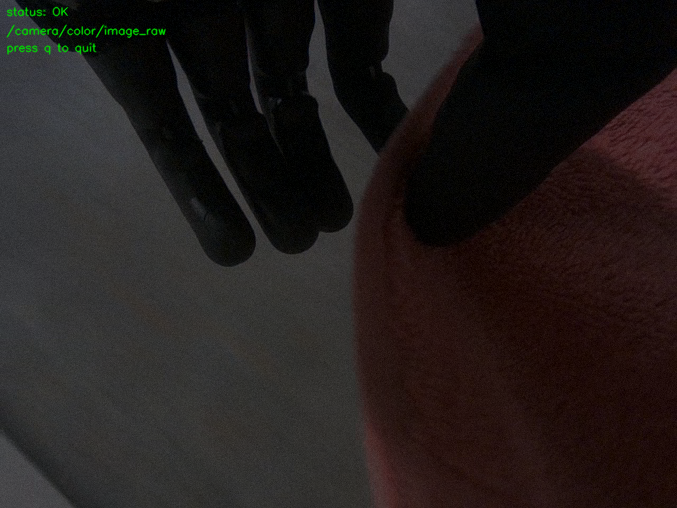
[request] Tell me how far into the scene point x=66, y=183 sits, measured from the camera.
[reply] It's about 59.6 cm away.
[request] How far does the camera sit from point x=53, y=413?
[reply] That's 52.4 cm.
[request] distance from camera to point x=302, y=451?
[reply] Estimated at 49.5 cm.
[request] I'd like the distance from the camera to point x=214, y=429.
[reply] Somewhere near 50.7 cm.
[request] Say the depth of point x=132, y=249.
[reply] Estimated at 56.6 cm.
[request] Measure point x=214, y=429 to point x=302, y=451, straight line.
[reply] Best guess: 11.2 cm.
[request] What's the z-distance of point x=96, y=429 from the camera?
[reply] 51.6 cm, roughly.
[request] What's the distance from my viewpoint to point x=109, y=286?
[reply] About 55.7 cm.
